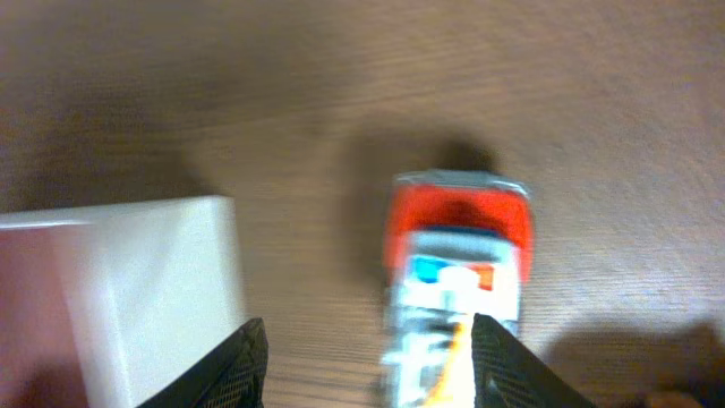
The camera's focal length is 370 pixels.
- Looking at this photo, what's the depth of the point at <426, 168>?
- 19.8 cm
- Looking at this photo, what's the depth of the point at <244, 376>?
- 7.9 cm
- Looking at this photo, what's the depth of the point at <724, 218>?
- 16.8 cm
